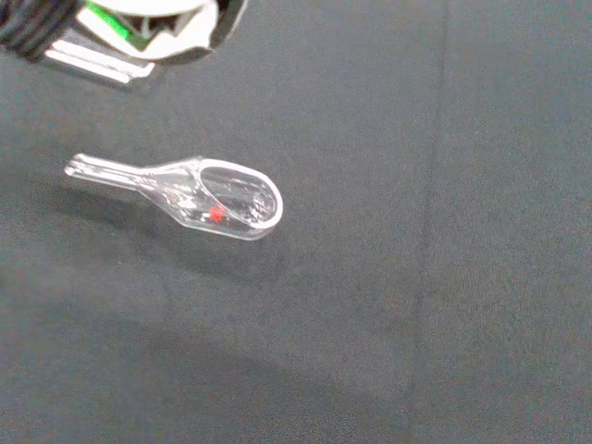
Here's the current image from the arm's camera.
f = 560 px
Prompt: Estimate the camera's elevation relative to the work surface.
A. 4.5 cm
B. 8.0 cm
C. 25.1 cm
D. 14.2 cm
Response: C

